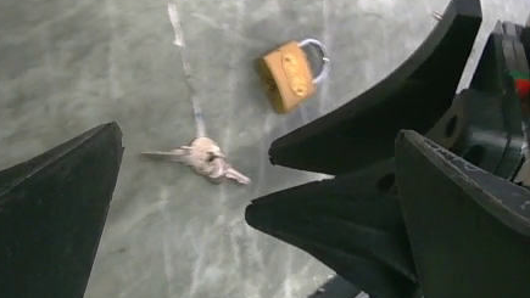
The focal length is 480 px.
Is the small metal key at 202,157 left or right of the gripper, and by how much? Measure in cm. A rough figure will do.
Left by 3 centimeters.
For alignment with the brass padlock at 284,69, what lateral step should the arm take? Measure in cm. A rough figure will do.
Right by 1 centimeter.
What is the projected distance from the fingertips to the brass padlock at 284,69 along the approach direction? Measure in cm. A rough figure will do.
Around 11 centimeters.
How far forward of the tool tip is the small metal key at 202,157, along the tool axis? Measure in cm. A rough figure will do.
Around 5 centimeters.
